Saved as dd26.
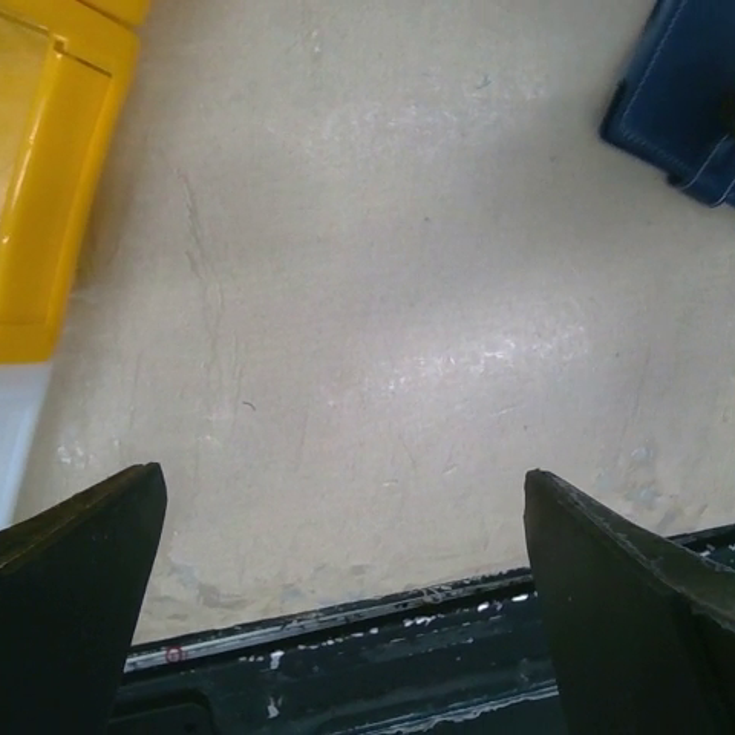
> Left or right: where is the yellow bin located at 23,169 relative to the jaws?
Left
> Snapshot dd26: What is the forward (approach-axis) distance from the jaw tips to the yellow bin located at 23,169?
Roughly 4.1 inches
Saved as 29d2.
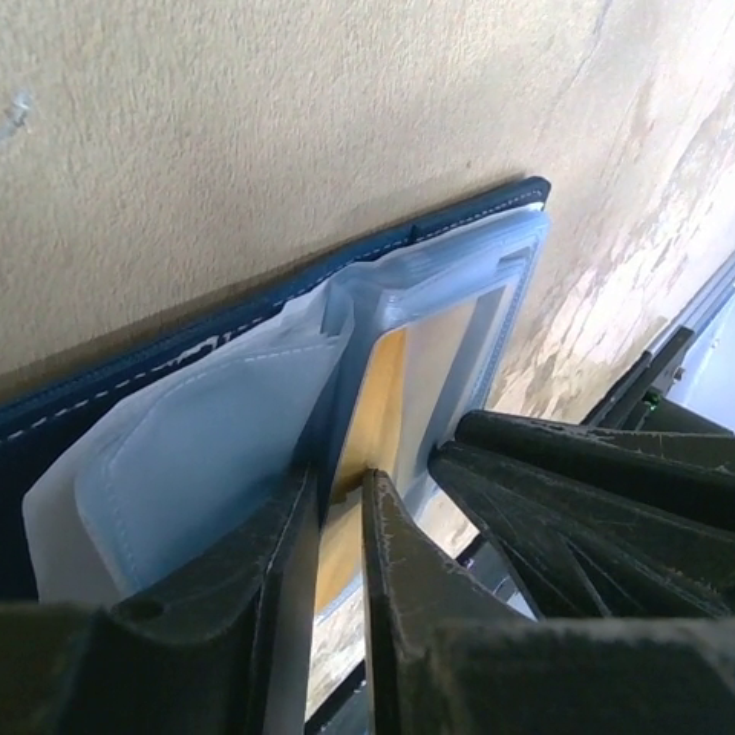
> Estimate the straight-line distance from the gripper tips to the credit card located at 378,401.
Roughly 0.9 inches
